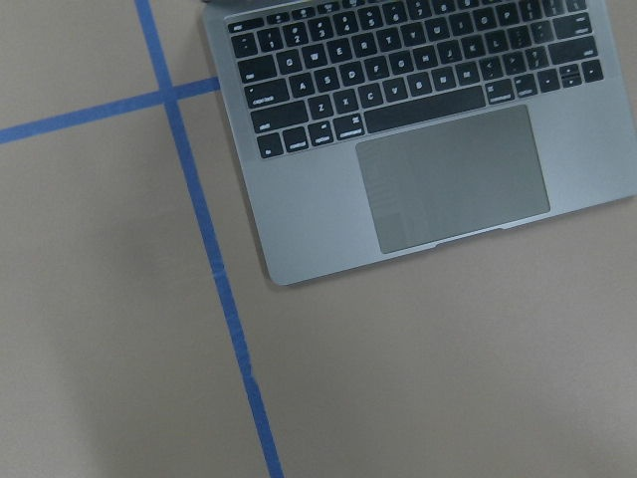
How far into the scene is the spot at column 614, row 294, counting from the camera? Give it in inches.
14.5 inches
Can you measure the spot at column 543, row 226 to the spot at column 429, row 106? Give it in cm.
13.1 centimetres
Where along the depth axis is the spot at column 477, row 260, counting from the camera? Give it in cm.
35.7 centimetres
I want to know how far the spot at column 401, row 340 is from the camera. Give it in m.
0.353 metres
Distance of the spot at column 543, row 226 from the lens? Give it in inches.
14.3 inches
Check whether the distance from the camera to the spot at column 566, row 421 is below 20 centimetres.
no
